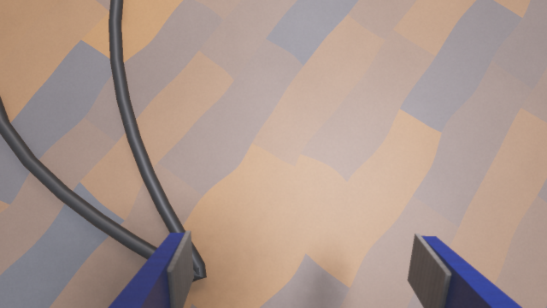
Q1. what correction lines the end effector up with the point at (x=78, y=86)? horizontal and vertical
I need it in millimetres. Just the number. Use signs: + is left and up.
A1. (119, 43)

Q2. The point at (x=375, y=296): left or right of the hand?
A2. right

Q3. How far do the arm's fingertips sit from the point at (x=304, y=143) in millimetres? Just the number.
A3. 86

Q4. Along the tool's pointing axis, how far past the tip is the point at (x=375, y=296) in millimetres? Just the number.
A4. 46

Q5. how far ahead of the gripper tips is the point at (x=78, y=86) along its axis
I need it in millimetres. Just the number.
A5. 98

Q6. In the wrist camera image, does the gripper need to move up or down to point straight at the point at (x=375, y=296)?
A6. down

